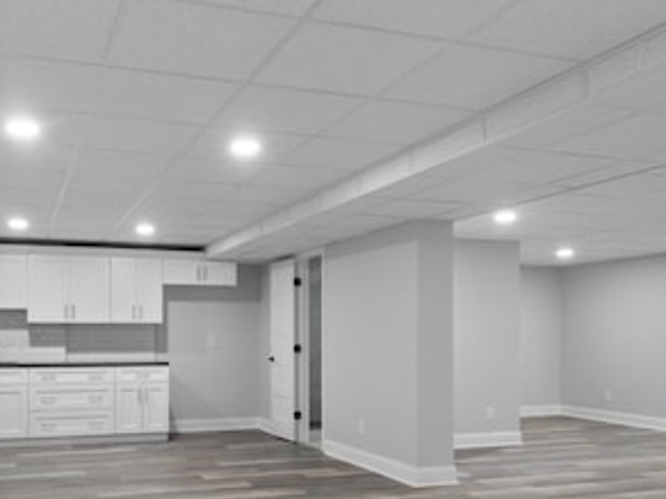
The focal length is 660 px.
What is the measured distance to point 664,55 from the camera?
8.73 ft

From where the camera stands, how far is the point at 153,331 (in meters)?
8.03

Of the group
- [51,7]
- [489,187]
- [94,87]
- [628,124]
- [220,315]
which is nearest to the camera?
[51,7]

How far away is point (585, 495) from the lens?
5.25 metres

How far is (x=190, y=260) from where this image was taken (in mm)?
7985

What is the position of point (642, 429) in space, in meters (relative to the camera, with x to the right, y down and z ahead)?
(3.86, 2.36, 8.96)

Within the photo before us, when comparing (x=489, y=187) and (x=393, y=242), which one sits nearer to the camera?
(x=489, y=187)

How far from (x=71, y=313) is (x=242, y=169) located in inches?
160

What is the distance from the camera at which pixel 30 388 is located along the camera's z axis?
668 centimetres

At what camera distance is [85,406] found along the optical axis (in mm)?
6914

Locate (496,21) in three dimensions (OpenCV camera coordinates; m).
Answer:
(0.53, -0.76, 2.51)

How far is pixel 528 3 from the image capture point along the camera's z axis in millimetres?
2400

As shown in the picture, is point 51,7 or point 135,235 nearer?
point 51,7

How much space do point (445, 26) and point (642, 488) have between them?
4.56 meters

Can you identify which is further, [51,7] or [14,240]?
[14,240]

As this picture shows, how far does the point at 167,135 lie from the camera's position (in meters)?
3.51

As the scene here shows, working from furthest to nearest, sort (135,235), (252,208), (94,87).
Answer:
(135,235)
(252,208)
(94,87)

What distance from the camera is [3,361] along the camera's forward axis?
714cm

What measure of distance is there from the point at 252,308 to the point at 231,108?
5.70m

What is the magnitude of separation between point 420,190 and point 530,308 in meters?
6.23

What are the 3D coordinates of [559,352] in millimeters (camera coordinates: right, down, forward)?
(3265, 1588, 10347)

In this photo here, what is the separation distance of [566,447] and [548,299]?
3.29 m

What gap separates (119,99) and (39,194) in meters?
2.29
